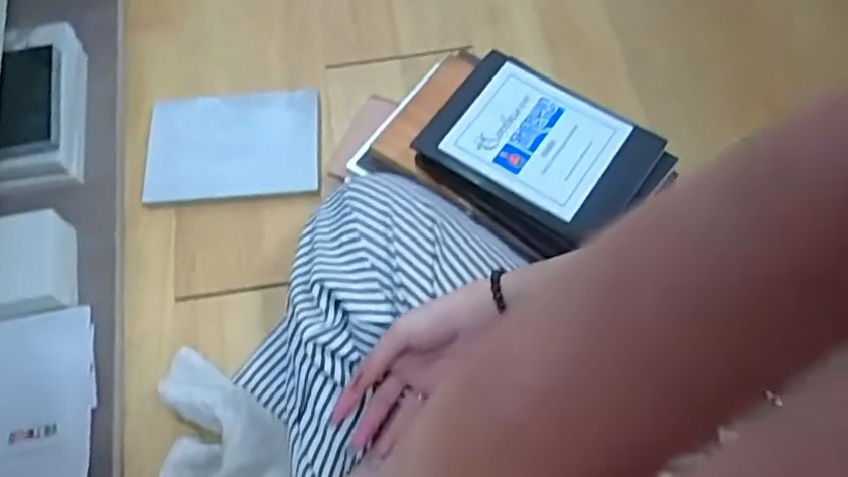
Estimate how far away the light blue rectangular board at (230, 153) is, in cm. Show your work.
Endpoints: (146, 152), (321, 139)
True span: about 20.9 cm
Apparent span = sqrt((321 - 146)^2 + (152 - 139)^2) = 175 px
Focal length: about 690 px
Depth = focal length * true span / apparent span = 690 * 20.9 / 175 = 82.4 cm
